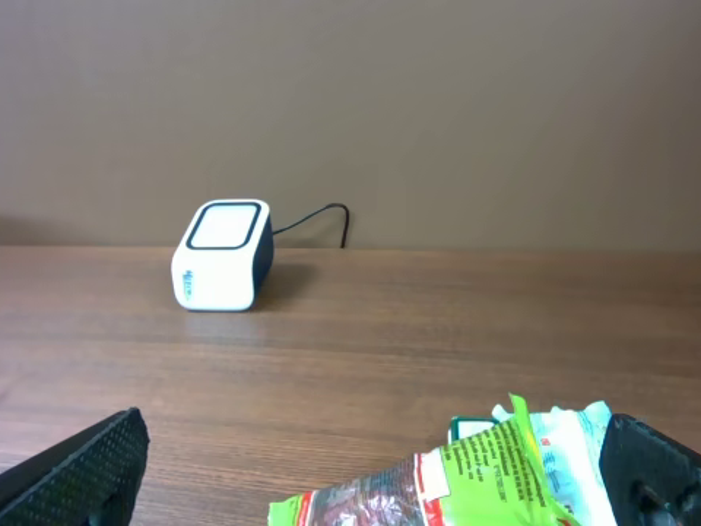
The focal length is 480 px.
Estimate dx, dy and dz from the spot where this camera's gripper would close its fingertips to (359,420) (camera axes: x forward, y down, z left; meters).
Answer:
(0.260, 0.083, -0.003)

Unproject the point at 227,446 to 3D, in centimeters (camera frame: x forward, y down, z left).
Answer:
(34.2, 13.1, 8.7)

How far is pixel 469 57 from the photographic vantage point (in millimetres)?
518

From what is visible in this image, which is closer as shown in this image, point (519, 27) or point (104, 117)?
point (519, 27)

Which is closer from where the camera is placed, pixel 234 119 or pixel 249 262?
pixel 249 262

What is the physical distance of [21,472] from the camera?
69mm

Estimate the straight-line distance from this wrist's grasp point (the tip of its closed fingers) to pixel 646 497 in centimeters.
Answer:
4.9

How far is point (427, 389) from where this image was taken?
1.244ft

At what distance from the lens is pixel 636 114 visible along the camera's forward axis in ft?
1.682

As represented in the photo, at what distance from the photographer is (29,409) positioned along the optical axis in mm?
393

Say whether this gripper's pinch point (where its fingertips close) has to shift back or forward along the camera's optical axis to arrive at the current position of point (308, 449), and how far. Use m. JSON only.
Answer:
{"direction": "forward", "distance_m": 0.239}

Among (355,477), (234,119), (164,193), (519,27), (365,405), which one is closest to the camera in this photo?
(355,477)

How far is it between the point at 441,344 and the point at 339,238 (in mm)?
263

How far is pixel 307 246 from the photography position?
2.184 feet

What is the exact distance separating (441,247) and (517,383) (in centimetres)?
28.0

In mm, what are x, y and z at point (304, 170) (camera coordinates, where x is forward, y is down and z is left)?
(616, -120, 58)

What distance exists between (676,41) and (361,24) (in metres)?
0.334

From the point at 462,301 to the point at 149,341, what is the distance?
0.318 meters

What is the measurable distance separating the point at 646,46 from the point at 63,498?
23.74 inches

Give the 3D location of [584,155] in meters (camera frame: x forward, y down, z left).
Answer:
(0.543, -0.127, -0.277)

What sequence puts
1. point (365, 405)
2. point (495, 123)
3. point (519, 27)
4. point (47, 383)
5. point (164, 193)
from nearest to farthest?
point (365, 405)
point (47, 383)
point (519, 27)
point (495, 123)
point (164, 193)

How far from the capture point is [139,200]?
683 millimetres

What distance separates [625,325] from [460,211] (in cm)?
23.9

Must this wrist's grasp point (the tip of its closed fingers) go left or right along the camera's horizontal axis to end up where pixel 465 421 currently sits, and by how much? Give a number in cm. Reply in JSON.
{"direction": "right", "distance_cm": 7.5}

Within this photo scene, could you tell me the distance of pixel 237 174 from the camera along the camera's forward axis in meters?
0.635

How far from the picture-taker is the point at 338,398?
378 mm
